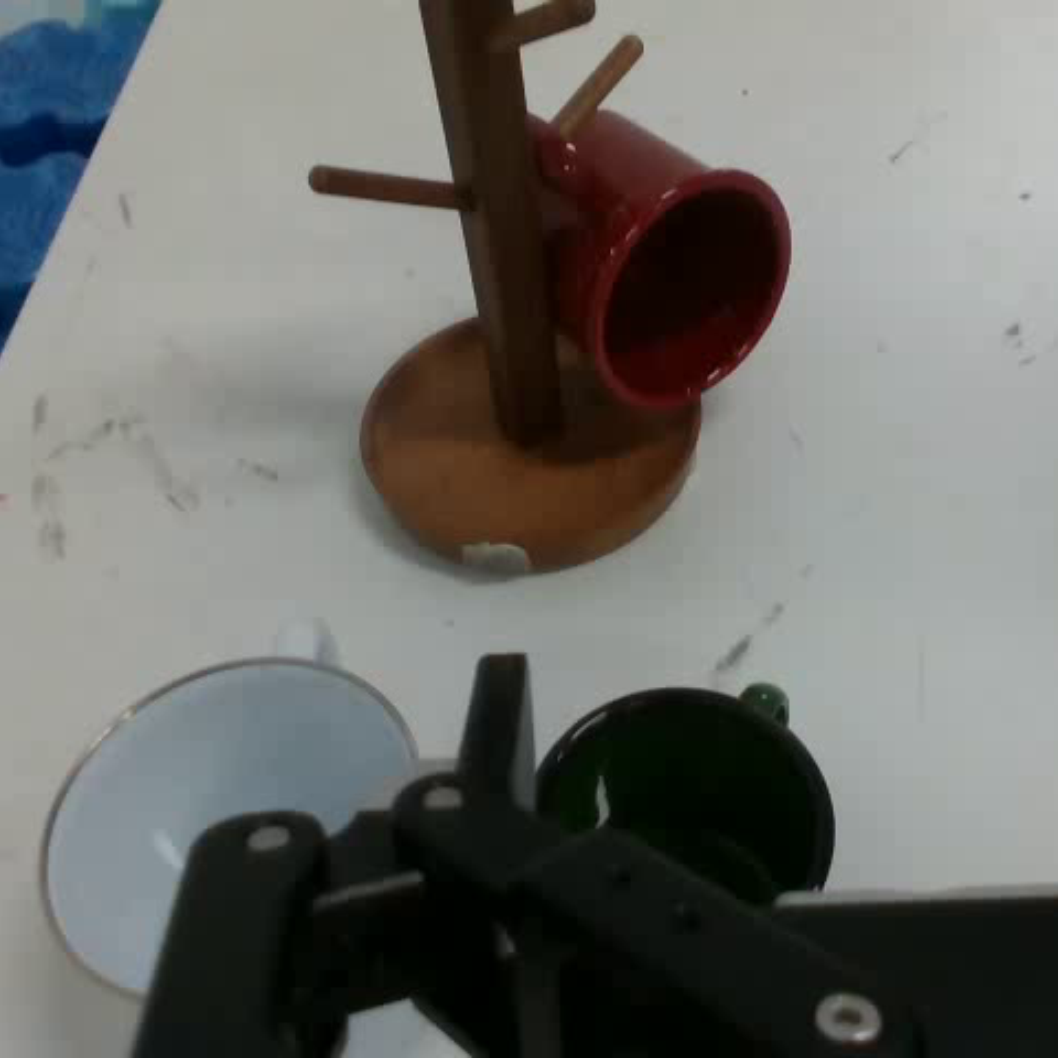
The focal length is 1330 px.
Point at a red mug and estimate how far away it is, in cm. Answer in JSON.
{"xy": [666, 247], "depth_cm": 55.6}
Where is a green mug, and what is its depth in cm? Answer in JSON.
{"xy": [699, 772], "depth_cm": 42.2}
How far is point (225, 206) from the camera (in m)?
0.703
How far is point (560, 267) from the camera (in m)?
0.492
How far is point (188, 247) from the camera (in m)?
0.675
